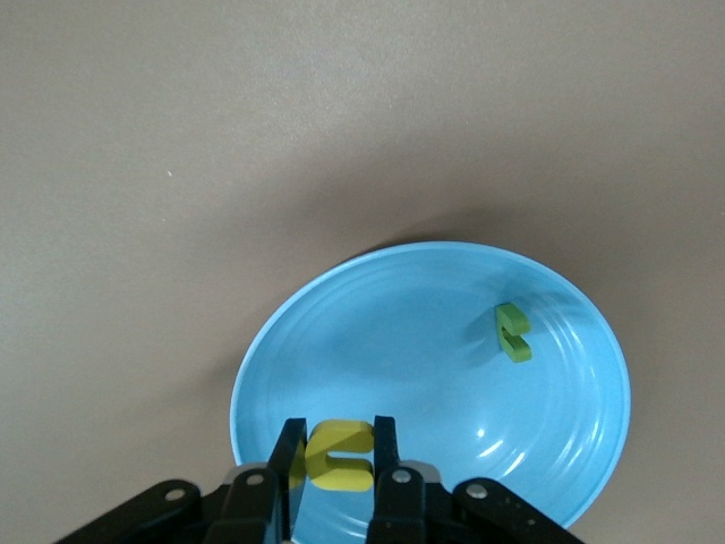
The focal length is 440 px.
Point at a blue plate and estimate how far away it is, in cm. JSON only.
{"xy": [389, 334], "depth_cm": 22.1}
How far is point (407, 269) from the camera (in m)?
0.206
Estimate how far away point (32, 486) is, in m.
0.254
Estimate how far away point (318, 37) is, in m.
0.186
